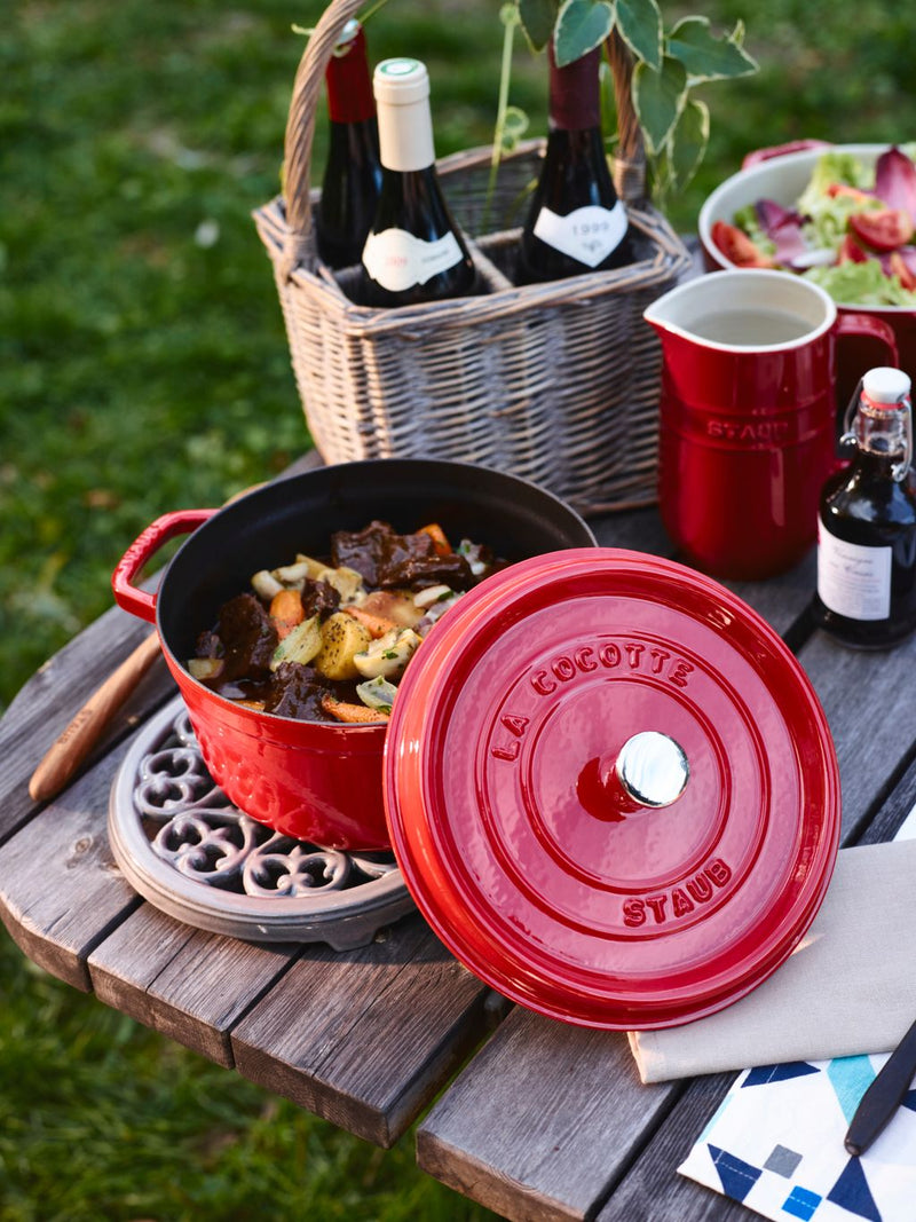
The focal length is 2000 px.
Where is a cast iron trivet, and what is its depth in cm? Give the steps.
Pixel: (236, 854)
Opposite edges: (113, 783), (376, 932)
Size in pixels = √((376 - 113)² + (932 - 783)²) = 302 px
Actual size ≈ 17.0 cm
Depth = focal length × actual size / size in pixels = 2000 × 17.0 / 302 = 112.6 cm
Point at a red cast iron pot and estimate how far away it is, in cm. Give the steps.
Pixel: (270, 536)
Opposite edges: (207, 767), (432, 463)
Size in pixels = √((432 - 207)² + (767 - 463)²) = 378 px
Actual size ≈ 22.1 cm
Depth = focal length × actual size / size in pixels = 2000 × 22.1 / 378 = 116.9 cm
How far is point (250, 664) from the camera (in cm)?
113.6
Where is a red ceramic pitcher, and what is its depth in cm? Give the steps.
Pixel: (749, 416)
Opposite edges: (732, 577), (764, 272)
Size in pixels = √((764 - 732)² + (577 - 272)²) = 307 px
Actual size ≈ 19.1 cm
Depth = focal length × actual size / size in pixels = 2000 × 19.1 / 307 = 124.4 cm
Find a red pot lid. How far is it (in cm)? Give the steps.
Pixel: (612, 790)
Opposite edges: (513, 567), (711, 1010)
Size in pixels = √((711 - 513)² + (1010 - 567)²) = 485 px
Actual size ≈ 24.9 cm
Depth = focal length × actual size / size in pixels = 2000 × 24.9 / 485 = 102.7 cm
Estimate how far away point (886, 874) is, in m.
1.08
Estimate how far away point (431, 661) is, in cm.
103.2
